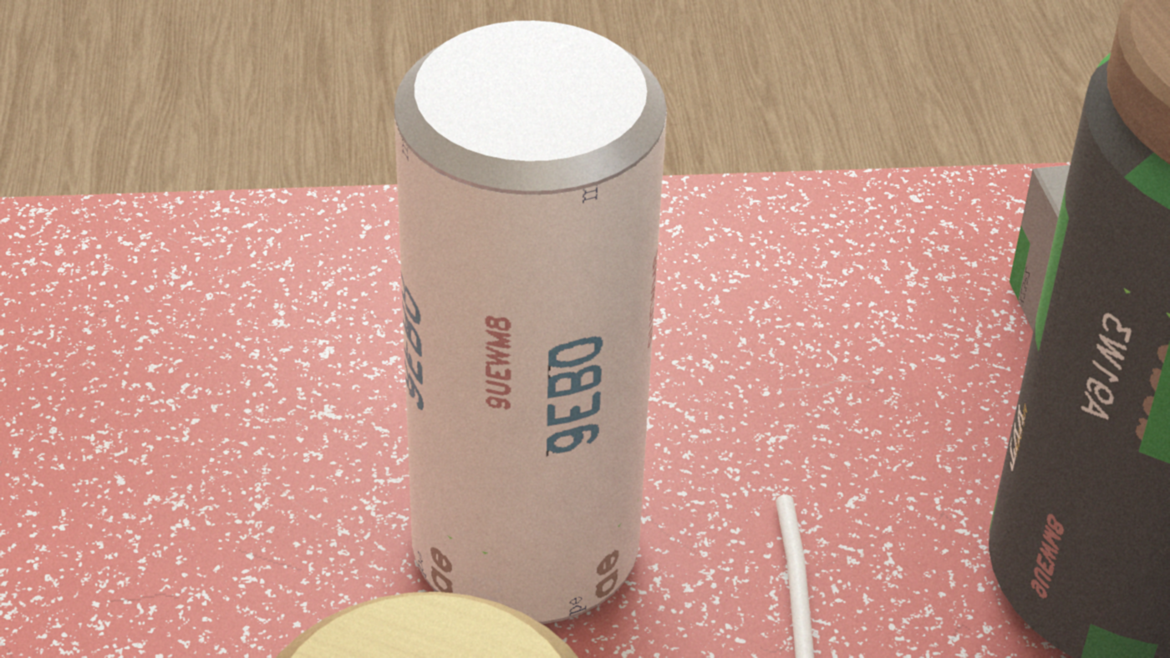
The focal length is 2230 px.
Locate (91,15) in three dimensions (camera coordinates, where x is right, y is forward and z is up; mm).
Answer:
(-507, 2290, 322)

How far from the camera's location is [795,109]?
2203mm

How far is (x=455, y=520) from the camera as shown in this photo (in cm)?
48.5

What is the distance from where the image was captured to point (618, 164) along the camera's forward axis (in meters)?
0.42

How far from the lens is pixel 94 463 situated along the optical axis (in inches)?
21.25

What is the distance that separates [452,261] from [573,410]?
45 mm

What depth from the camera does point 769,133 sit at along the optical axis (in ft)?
7.13

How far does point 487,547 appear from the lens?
485mm

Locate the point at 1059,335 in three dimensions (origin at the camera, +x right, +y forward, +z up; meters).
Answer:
(0.097, 0.456, -0.001)

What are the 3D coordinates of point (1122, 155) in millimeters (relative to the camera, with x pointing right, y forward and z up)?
(101, 420, 33)

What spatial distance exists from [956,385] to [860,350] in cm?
2.6

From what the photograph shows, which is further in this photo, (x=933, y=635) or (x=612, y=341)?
(x=933, y=635)

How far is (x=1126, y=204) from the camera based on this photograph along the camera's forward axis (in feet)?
1.38

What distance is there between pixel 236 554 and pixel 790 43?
1.82 meters

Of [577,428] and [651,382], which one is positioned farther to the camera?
[651,382]

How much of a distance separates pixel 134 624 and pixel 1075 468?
0.692ft

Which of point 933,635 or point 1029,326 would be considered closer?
point 933,635

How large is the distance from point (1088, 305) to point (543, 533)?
12.5cm

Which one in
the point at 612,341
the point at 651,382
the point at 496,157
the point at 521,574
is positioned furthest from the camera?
the point at 651,382

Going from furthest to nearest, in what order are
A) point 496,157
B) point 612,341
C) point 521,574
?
point 521,574, point 612,341, point 496,157

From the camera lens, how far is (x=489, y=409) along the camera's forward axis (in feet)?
1.50

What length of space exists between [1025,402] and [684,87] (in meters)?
1.76

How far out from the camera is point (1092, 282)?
0.44 metres
